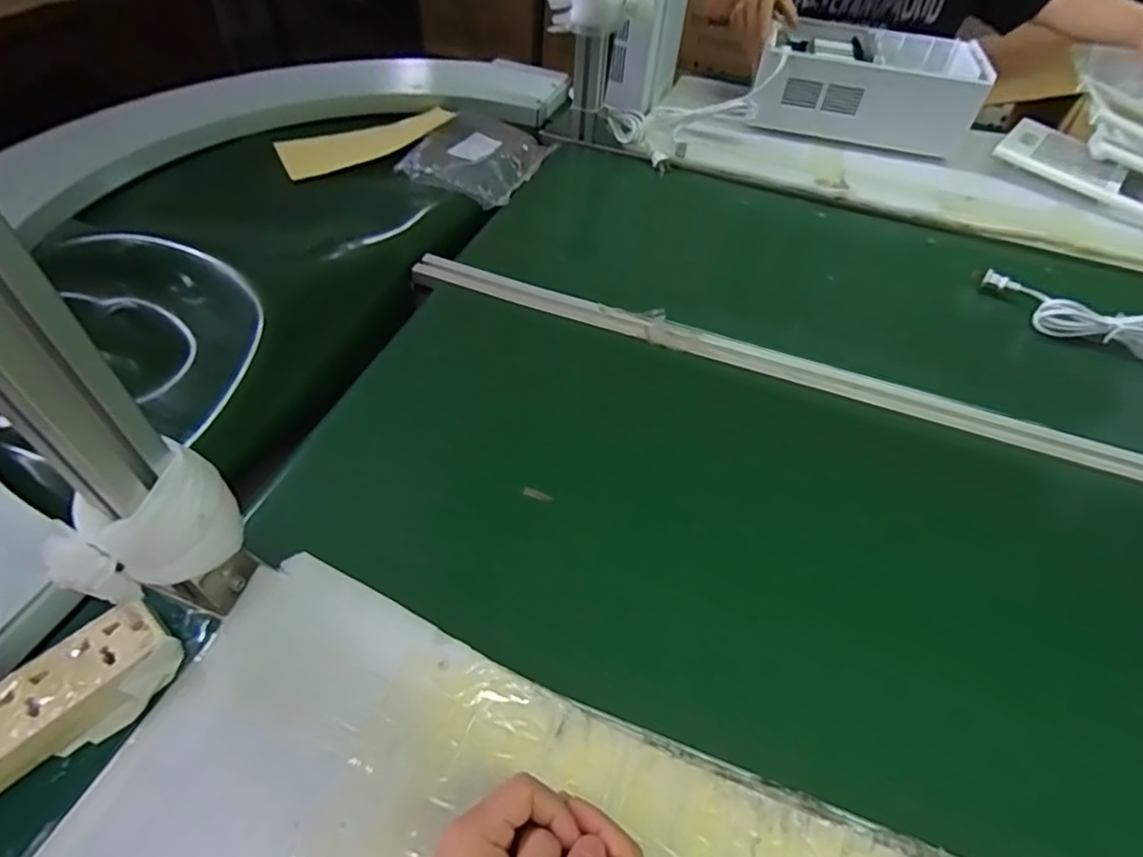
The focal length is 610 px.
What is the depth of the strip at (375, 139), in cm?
95.8
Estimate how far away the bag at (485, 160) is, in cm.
94.2
